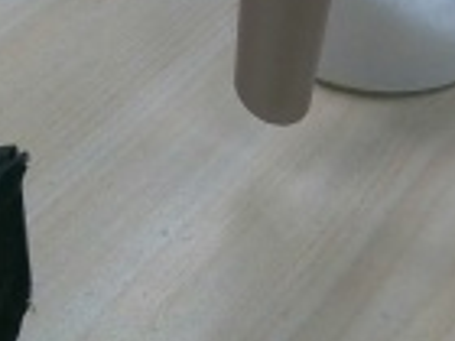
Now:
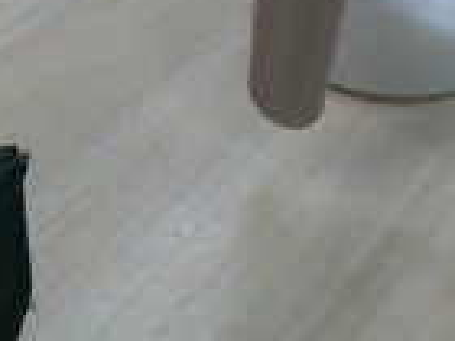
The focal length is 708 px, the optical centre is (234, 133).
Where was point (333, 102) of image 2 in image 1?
[320, 98]
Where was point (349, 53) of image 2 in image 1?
[335, 49]
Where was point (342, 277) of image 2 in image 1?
[331, 275]
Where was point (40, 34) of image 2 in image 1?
[26, 31]
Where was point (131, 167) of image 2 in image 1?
[118, 165]
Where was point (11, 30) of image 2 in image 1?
out of view
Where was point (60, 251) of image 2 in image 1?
[46, 251]
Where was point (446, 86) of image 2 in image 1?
[435, 81]
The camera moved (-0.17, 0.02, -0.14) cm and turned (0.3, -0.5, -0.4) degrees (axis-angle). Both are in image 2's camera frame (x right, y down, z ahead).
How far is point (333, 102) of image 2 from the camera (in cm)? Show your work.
Same point in image 1: (320, 98)
Lens distortion: small
Without the rotation = (320, 98) rotated by (-0.3, 0.5, 0.4) degrees = (326, 102)
Parallax in x = 326 − 333 = -7 px, too small to triangulate
Depth ≈ 19.2 cm
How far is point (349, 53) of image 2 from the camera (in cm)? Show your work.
Same point in image 1: (335, 49)
Lens distortion: small
Without the rotation = (335, 49) rotated by (-0.3, 0.5, 0.4) degrees = (342, 53)
Parallax in x = 342 − 349 = -7 px, too small to triangulate
Depth ≈ 18.0 cm
